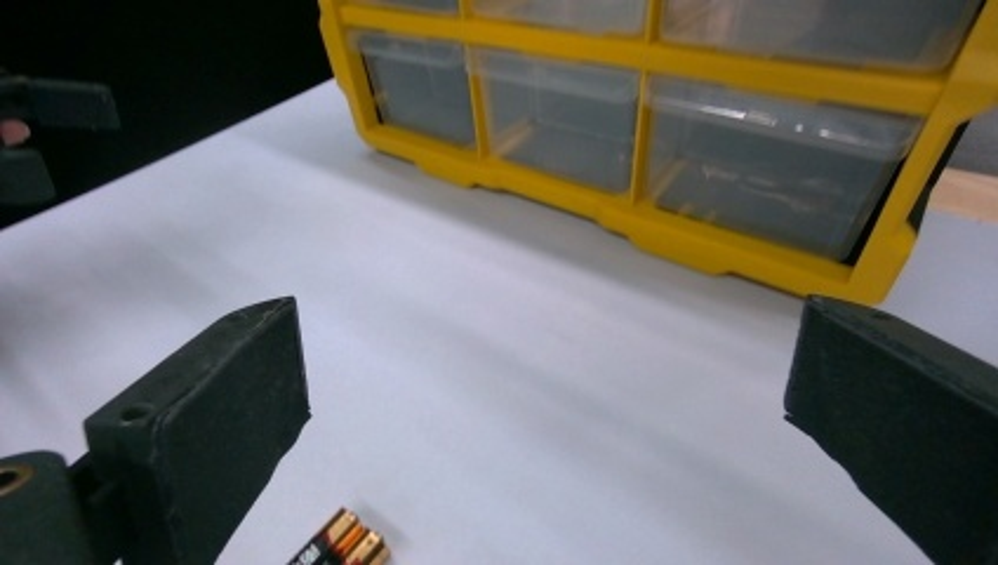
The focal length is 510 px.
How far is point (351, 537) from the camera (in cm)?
19.8
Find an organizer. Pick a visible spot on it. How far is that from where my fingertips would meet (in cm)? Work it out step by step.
Where the fingertips would meet: pixel (538, 312), depth ≈ 11.2 cm
Organizer: pixel (733, 125), depth ≈ 24.0 cm
Forward = object depth − fingertip depth = 24.0 − 11.2 = 12.8 cm
Right of the fingertips ≈ 10.2 cm
Down from the fingertips ≈ -8.0 cm
Total distance = √(forward² + right² + down²) = √(12.8² + 10.2² + (-8.0)²) = 18.2 cm
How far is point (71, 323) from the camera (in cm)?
32.6
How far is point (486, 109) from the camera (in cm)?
34.9
